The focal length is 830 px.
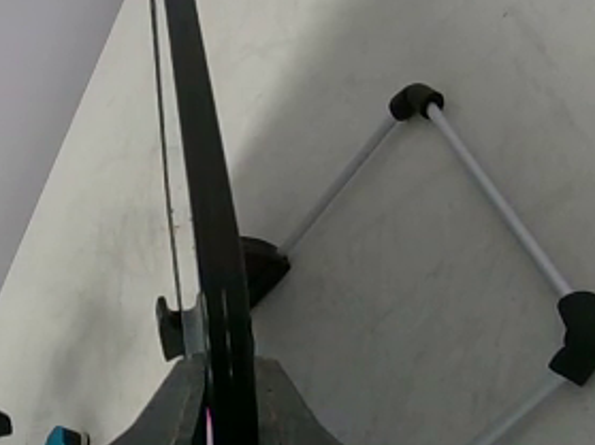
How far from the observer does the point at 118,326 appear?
0.513 metres

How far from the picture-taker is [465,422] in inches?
10.12

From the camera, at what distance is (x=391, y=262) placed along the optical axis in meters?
0.319

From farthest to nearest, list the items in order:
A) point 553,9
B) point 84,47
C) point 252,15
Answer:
point 84,47 → point 252,15 → point 553,9

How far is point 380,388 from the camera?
11.53 inches

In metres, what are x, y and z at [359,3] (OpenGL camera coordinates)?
(0.030, 0.109, -0.427)

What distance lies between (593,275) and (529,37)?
106 mm

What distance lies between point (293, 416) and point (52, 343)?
52.1 centimetres

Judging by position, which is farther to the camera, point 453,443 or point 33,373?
point 33,373

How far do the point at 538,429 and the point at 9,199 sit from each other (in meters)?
0.696

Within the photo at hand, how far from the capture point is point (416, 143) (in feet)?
1.110

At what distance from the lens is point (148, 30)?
0.725 meters

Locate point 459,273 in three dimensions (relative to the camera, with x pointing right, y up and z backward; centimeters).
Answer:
(5.5, -1.8, -28.7)

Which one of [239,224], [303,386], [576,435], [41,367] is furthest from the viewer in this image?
[41,367]

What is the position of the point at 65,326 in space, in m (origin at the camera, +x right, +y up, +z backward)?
(-0.170, -0.076, -0.593)

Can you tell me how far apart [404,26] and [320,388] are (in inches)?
6.65

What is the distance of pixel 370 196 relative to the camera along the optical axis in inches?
13.74

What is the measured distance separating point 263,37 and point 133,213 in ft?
0.506

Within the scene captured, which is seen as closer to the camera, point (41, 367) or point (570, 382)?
point (570, 382)

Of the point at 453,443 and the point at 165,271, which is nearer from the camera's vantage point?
the point at 453,443

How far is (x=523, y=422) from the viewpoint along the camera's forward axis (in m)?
0.241

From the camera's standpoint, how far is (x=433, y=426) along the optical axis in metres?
0.266

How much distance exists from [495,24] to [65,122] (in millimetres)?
608
